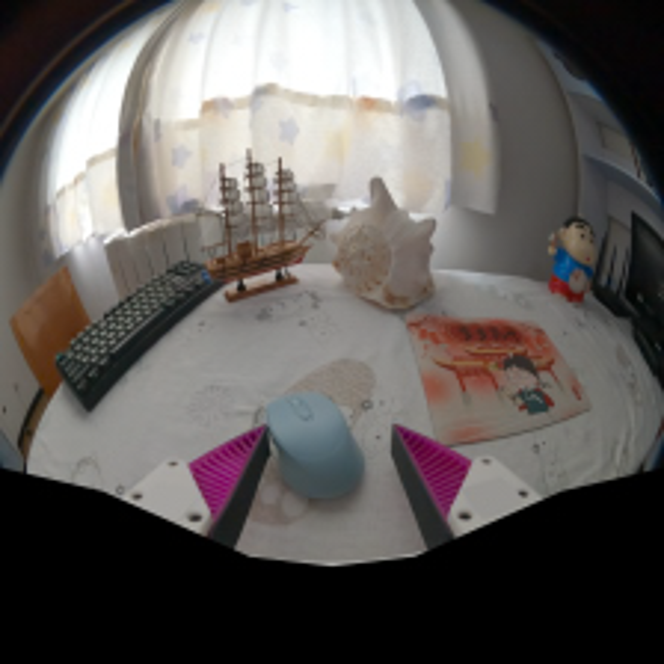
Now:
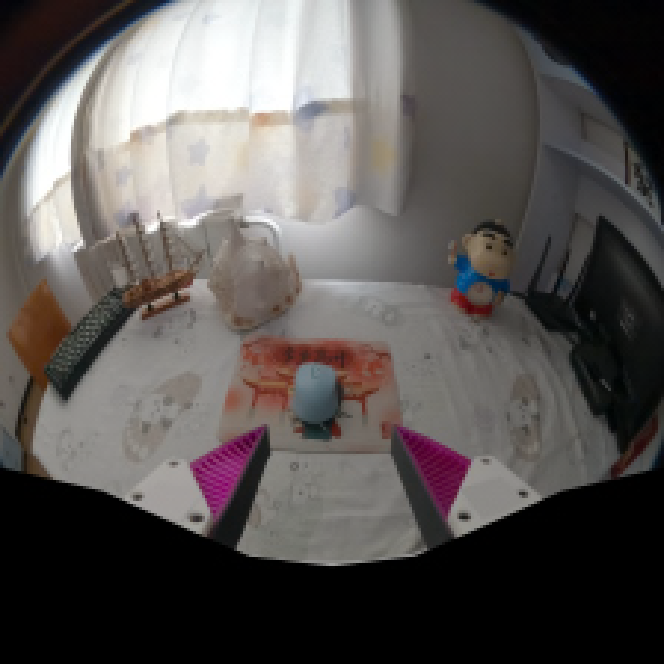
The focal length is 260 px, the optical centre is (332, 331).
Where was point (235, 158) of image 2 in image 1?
[326, 145]
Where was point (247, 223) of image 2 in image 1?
[343, 212]
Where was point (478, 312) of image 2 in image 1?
[576, 299]
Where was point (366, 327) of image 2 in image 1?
[512, 309]
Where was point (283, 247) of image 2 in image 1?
hidden
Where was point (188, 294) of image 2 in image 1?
[294, 276]
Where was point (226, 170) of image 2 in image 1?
[315, 156]
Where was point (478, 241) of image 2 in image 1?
[573, 232]
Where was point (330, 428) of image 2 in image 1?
[544, 399]
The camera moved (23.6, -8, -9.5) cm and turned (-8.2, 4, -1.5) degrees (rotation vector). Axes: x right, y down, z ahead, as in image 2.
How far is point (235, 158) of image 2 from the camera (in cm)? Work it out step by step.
Same point in image 1: (326, 145)
Lens distortion: too large to triangulate
Depth by eye ~ 57.9 cm
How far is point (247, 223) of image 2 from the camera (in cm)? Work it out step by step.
Same point in image 1: (343, 212)
Lens distortion: too large to triangulate
Depth by eye ~ 67.3 cm
